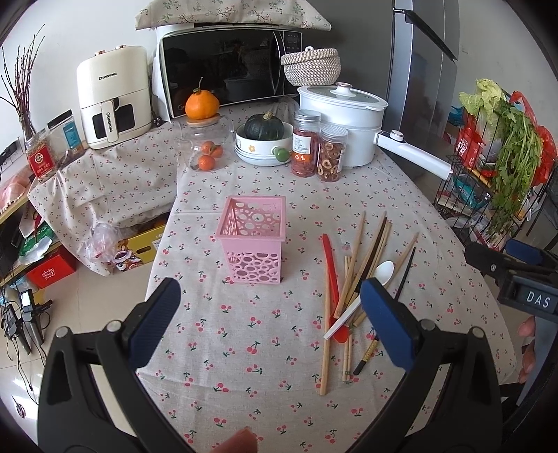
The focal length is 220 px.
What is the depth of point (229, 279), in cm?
29.8
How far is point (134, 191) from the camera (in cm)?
56.3
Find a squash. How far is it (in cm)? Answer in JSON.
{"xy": [266, 126], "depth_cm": 47.3}
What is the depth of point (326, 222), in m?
0.379
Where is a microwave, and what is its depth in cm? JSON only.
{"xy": [235, 60], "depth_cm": 48.6}
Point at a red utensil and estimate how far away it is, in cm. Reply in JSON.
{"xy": [341, 335], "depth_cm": 22.1}
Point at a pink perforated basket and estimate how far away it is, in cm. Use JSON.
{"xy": [253, 225], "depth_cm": 30.2}
